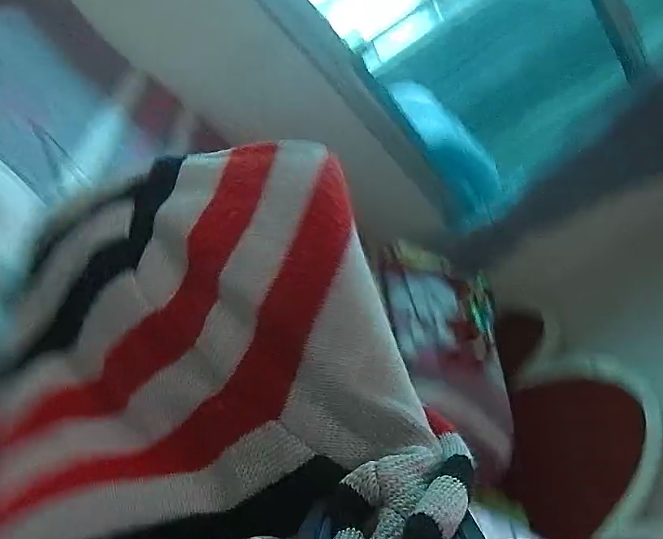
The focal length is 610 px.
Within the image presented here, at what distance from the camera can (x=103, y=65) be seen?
1390mm

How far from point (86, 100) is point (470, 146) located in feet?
4.350

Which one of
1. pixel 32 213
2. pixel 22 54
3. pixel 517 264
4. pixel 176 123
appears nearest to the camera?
pixel 32 213

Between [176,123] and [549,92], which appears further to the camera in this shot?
[549,92]

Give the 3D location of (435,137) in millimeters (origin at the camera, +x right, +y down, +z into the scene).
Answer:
(341, -453, 2030)

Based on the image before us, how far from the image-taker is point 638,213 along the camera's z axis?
7.137 ft

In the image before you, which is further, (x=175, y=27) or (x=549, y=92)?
(x=549, y=92)

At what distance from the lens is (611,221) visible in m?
2.180

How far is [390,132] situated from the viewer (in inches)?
77.88

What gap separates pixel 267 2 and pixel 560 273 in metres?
1.470

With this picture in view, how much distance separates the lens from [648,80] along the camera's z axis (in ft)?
6.167

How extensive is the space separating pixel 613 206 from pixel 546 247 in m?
0.311

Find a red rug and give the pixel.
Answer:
(578, 444)

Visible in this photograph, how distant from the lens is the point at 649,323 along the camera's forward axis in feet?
6.371

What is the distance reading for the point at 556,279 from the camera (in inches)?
89.84

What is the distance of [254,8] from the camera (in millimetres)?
1671

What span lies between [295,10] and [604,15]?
1061 mm

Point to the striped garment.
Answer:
[196,362]

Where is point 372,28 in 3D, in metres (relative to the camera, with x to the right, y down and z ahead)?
(0.115, -0.786, 1.869)
